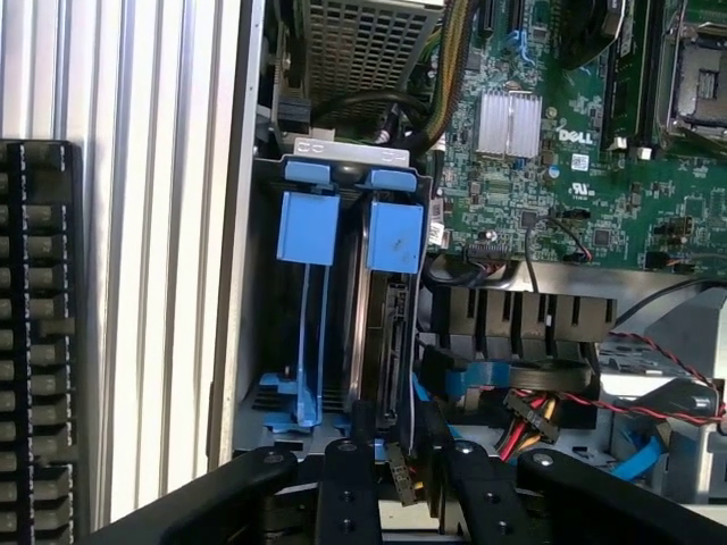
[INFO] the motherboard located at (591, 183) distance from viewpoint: 33 centimeters
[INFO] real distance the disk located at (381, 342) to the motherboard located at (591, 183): 24 centimeters
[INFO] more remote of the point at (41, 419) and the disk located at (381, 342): the point at (41, 419)
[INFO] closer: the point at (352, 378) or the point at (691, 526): the point at (691, 526)
